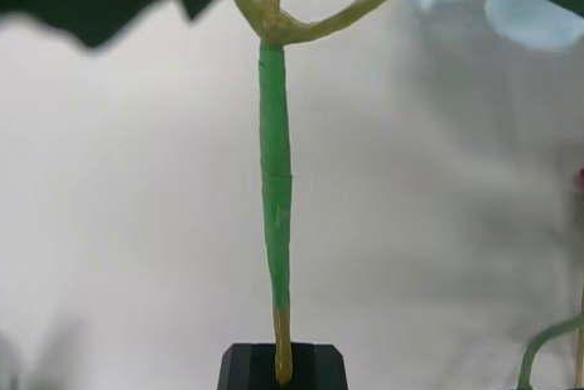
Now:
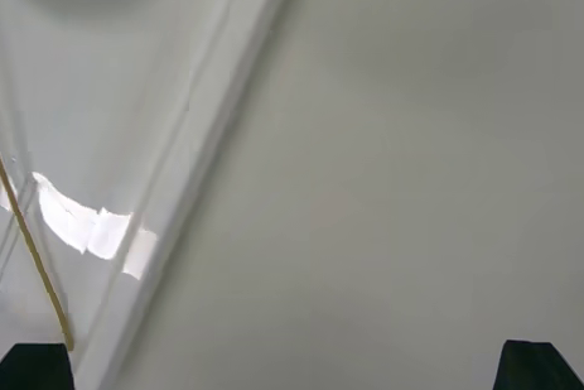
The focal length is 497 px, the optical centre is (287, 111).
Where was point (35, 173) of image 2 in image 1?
out of view
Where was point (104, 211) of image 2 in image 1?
out of view
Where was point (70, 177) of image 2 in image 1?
out of view
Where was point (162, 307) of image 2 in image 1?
out of view
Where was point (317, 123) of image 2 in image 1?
out of view
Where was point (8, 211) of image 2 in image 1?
out of view
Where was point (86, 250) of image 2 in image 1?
out of view
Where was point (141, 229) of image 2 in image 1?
out of view
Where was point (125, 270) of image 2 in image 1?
out of view
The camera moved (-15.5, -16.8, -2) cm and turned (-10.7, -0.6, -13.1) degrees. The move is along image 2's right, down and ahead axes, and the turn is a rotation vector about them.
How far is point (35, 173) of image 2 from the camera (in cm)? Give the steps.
Same point in image 1: out of view, so can't triangulate
Estimated depth ≈ 23.8 cm
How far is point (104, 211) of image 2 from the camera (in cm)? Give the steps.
Same point in image 1: out of view, so can't triangulate
Estimated depth ≈ 24.2 cm
